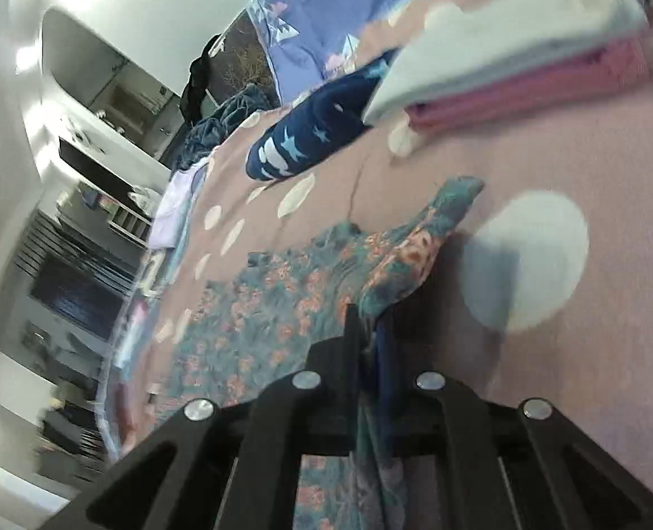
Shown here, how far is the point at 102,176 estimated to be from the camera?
339.4 cm

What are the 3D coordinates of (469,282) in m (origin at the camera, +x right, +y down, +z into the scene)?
(0.070, 0.010, 0.160)

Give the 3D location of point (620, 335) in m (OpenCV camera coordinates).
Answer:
(0.104, 0.030, 0.089)

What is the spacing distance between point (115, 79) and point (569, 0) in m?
4.44

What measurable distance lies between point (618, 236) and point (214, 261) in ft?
1.93

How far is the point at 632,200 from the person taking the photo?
101 millimetres

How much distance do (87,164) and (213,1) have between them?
3.11m

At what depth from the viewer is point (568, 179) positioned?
0.14m

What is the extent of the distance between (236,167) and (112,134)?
107.41 inches

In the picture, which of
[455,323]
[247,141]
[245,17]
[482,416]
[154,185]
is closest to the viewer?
[482,416]

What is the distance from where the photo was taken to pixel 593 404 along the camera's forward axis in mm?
88

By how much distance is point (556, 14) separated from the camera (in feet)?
0.43

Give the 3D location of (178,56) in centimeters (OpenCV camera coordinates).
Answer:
(-85.4, -109.9, 152.2)

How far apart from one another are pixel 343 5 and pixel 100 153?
3.27 metres

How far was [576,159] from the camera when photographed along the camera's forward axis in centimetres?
13.4

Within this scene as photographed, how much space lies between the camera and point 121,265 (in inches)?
160.80

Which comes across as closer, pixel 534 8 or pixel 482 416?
pixel 482 416

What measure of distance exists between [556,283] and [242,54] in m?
1.39

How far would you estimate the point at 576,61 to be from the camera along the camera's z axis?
0.424 feet

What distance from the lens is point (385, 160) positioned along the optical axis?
28.4 centimetres

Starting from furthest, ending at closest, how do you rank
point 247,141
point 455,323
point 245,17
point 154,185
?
point 154,185 > point 245,17 > point 247,141 > point 455,323

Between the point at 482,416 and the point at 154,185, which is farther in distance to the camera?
the point at 154,185

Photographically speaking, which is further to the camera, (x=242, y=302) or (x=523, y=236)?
(x=242, y=302)
